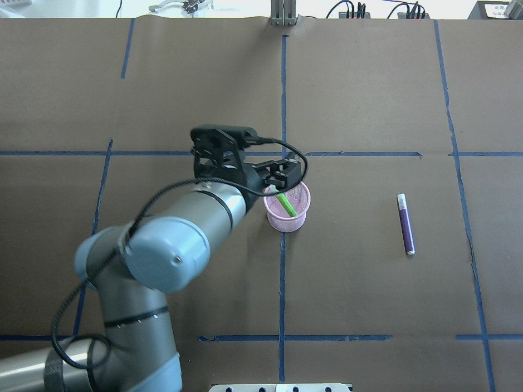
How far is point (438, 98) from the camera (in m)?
0.954
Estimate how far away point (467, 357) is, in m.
0.749
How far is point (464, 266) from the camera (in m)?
0.811
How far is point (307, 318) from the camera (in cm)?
76.9
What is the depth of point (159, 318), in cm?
47.0
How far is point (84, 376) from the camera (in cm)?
44.0
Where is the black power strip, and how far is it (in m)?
(350, 13), 1.131 m
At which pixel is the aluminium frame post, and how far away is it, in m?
(283, 12), 0.993 m
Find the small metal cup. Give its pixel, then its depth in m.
(518, 9), 1.078 m
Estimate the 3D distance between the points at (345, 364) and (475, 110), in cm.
66.1
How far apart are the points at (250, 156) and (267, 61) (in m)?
0.269
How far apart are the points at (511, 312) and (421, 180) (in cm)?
32.1
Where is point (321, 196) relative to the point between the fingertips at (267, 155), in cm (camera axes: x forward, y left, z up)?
18.5, -10.7, -6.9
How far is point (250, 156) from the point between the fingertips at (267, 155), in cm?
22.9
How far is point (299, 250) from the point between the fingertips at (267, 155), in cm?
24.4
